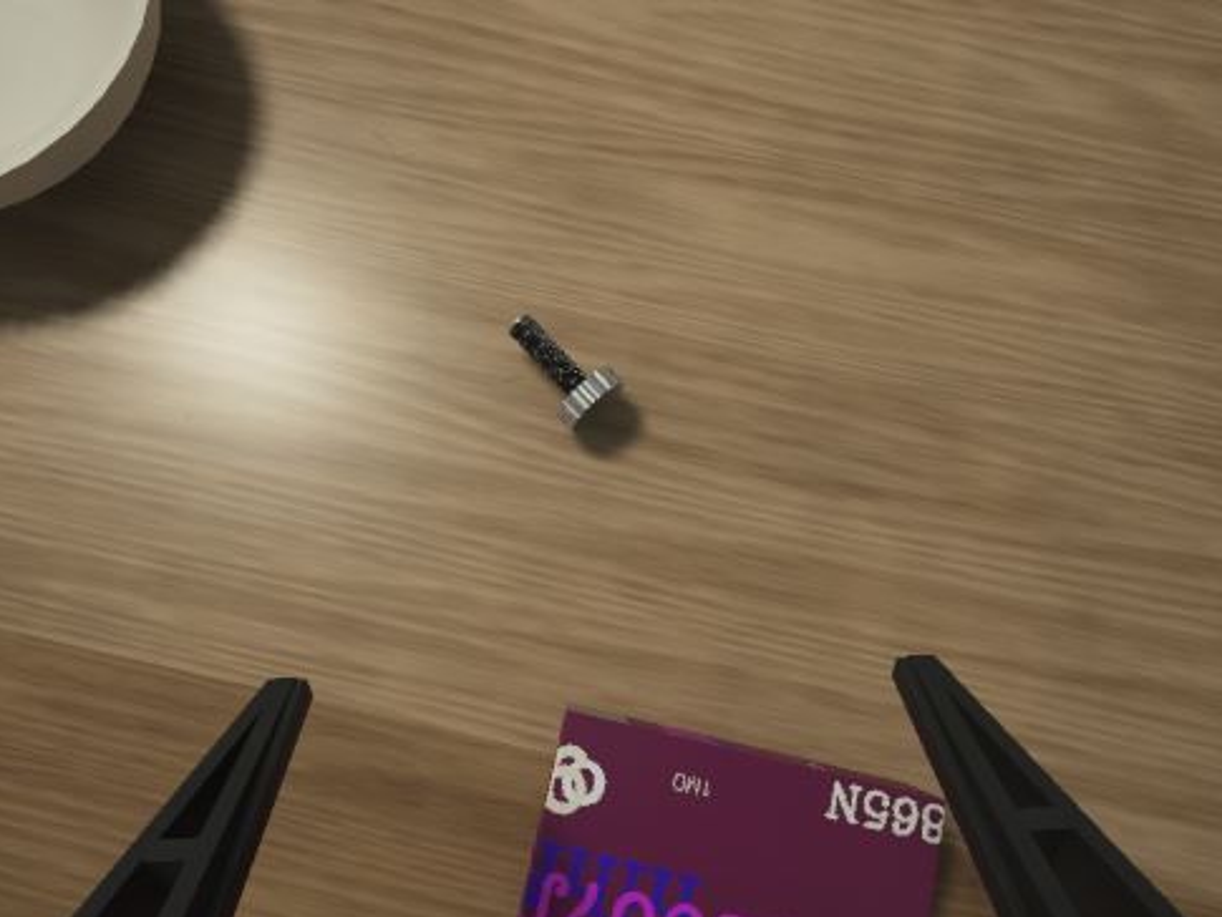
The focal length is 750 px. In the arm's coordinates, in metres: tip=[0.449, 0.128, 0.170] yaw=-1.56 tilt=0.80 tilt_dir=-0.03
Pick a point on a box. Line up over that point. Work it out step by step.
Box: at (724, 855)
Going straight down, the gripper lands at: (585, 658)
Error right in the image ≈ 0.030 m
Error up in the image ≈ -0.043 m
Image right, in the arm's axes = (cos(yaw), sin(yaw)) = (cos(-1.56), sin(-1.56)) = (0.011, -1.000)
Image up, in the arm's axes = (-sin(yaw), cos(yaw)) = (1.000, 0.011)
Move = error right × image right + error up × image up = 0.030 × (0.011, -1.000) + (-0.043) × (1.000, 0.011) = (-0.043, -0.030) m
Goal = tip + move = (0.449, 0.128) + (-0.043, -0.030) = (0.406, 0.098) m
Distance to move = √((-0.043)² + (-0.030)²) = 0.052 m
Lined up to begin with (within 0.02 m)? 0.052 ≥ 0.02, so no
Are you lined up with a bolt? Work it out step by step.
Bolt: at (578, 389)
Going straight down, the gripper lands at: (585, 658)
Error right in the image ≈ 0.000 m
Error up in the image ≈ 0.067 m
Image right, in the arm's axes = (cos(yaw), sin(yaw)) = (cos(-1.56), sin(-1.56)) = (0.011, -1.000)
Image up, in the arm's axes = (-sin(yaw), cos(yaw)) = (1.000, 0.011)
Move = error right × image right + error up × image up = 0.000 × (0.011, -1.000) + 0.067 × (1.000, 0.011) = (0.067, 0.001) m
Goal = tip + move = (0.449, 0.128) + (0.067, 0.001) = (0.516, 0.129) m
Distance to move = √(0.067² + 0.001²) = 0.067 m
Lined up (within 0.02 m)? 0.067 ≥ 0.02, so no
